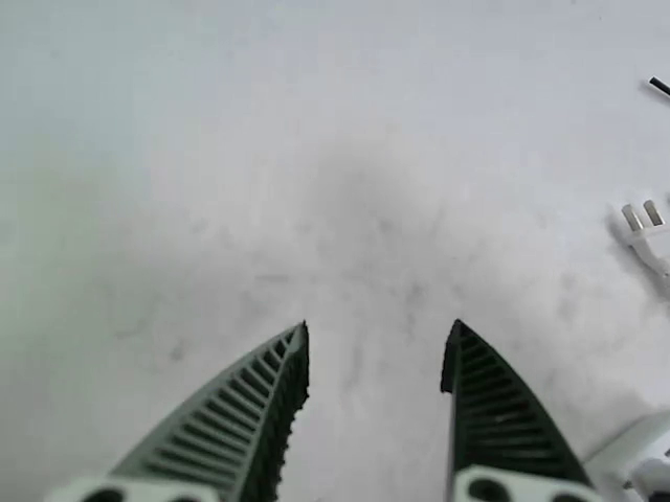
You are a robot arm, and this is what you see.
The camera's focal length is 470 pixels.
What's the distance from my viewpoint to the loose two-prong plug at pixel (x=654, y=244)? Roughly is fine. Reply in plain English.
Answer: Seen from the camera, the loose two-prong plug at pixel (x=654, y=244) lies at a depth of 206 mm.
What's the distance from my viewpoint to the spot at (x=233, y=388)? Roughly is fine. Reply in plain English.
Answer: Seen from the camera, the spot at (x=233, y=388) lies at a depth of 101 mm.
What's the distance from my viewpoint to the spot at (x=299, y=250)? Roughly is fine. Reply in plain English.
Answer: Seen from the camera, the spot at (x=299, y=250) lies at a depth of 202 mm.
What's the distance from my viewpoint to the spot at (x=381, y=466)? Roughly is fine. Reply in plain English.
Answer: Seen from the camera, the spot at (x=381, y=466) lies at a depth of 180 mm.
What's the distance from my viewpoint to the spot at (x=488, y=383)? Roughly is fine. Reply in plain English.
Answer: Seen from the camera, the spot at (x=488, y=383) lies at a depth of 100 mm.
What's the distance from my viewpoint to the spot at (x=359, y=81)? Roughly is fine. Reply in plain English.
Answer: Seen from the camera, the spot at (x=359, y=81) lies at a depth of 226 mm.
